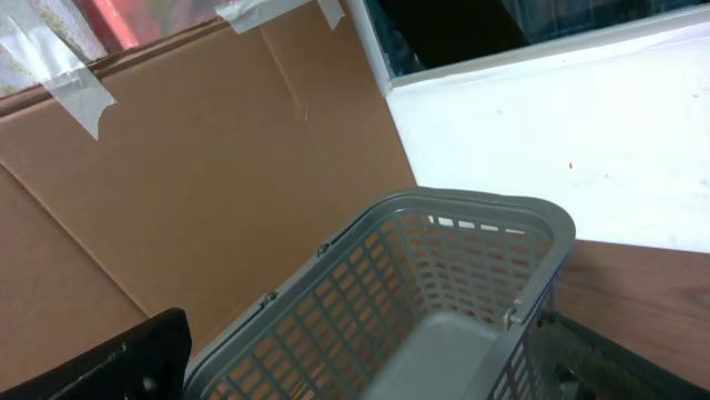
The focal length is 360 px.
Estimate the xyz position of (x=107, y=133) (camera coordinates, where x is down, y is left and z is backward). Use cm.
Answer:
(-8.2, 30.9, -44.0)

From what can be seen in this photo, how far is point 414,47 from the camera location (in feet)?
2.417

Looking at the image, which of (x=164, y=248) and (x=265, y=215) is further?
(x=265, y=215)

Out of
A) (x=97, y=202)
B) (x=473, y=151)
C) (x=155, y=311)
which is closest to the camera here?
(x=97, y=202)

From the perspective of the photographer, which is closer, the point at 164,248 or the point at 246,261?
the point at 164,248

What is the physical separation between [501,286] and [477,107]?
34.7cm

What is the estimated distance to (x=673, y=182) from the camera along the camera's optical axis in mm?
559

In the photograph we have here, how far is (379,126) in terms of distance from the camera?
789 mm

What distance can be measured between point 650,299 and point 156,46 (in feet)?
2.673

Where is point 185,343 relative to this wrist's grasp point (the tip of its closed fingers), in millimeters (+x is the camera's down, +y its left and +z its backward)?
(5, 45, 0)

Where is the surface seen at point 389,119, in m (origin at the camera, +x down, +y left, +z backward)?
(-0.182, -0.072, -0.809)

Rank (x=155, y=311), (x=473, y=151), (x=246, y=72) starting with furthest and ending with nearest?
(x=473, y=151) → (x=246, y=72) → (x=155, y=311)

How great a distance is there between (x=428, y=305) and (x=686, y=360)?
350 millimetres

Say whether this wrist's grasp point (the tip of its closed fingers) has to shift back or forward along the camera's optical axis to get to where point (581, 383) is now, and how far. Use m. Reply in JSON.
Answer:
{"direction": "back", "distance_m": 0.021}

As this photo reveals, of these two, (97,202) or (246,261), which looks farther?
(246,261)

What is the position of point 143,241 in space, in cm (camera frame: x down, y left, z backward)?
(5.4, 28.4, -47.5)

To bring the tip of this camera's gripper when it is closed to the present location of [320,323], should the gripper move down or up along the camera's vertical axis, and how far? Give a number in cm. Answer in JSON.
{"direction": "down", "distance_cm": 13.9}

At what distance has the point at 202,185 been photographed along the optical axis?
52.5 centimetres

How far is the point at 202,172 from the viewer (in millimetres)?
524

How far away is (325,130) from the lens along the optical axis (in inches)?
26.85

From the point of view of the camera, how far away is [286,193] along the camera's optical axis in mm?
627

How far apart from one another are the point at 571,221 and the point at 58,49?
23.43 inches

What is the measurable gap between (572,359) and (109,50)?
55.6 centimetres

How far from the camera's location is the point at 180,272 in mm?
510

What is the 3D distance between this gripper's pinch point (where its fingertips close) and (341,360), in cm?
47.8

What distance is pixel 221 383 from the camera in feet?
1.379

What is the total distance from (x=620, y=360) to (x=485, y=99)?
66.5 cm
